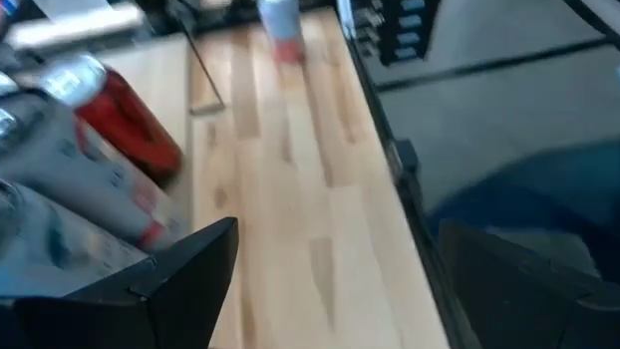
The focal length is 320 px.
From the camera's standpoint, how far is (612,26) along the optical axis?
5.310ft

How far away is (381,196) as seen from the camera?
1.470ft

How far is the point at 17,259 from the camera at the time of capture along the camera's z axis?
0.133 m

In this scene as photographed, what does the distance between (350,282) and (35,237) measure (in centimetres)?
32.3

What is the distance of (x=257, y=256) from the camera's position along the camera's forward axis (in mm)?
426

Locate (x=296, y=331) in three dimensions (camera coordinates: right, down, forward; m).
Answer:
(-0.016, 0.183, 0.373)

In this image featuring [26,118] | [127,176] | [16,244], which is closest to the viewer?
[16,244]

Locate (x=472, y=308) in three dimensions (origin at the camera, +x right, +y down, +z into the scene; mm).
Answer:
(45, 37, 87)

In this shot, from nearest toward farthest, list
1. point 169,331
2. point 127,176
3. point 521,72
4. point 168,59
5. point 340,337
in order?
point 169,331, point 127,176, point 340,337, point 168,59, point 521,72

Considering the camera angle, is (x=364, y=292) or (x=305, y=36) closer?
(x=364, y=292)

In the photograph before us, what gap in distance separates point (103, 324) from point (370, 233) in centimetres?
39.5

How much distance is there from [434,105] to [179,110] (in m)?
1.426

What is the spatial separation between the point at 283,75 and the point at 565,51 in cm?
177.4

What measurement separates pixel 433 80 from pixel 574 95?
2.105 ft

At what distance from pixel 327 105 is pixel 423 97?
1201 mm

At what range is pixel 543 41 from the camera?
5.551ft

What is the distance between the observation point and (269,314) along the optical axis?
386 millimetres

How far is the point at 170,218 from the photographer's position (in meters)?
0.275

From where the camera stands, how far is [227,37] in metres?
0.682

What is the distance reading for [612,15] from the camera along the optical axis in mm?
1627

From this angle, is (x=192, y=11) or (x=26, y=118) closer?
(x=26, y=118)

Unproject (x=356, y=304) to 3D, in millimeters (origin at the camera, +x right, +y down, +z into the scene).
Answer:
(55, 155, 380)

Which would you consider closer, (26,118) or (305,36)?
(26,118)
